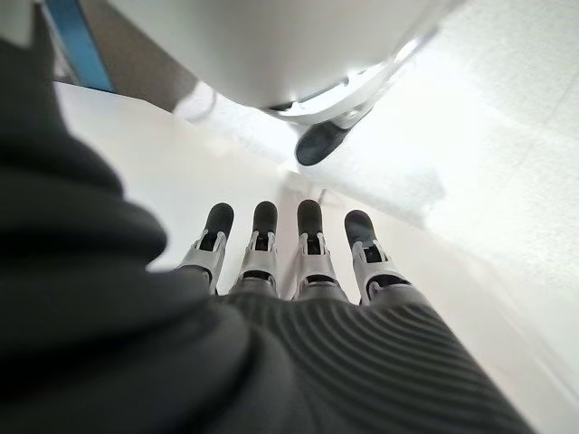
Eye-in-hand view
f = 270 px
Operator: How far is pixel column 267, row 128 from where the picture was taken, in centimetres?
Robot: roughly 57.1 cm
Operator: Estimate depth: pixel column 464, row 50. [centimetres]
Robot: roughly 46.8 cm
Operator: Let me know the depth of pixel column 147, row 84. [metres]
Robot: roughly 0.621 m
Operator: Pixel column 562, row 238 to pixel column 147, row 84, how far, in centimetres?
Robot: roughly 90.1 cm
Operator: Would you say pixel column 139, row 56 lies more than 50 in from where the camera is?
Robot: no
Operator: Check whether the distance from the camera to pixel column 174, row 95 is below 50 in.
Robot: yes
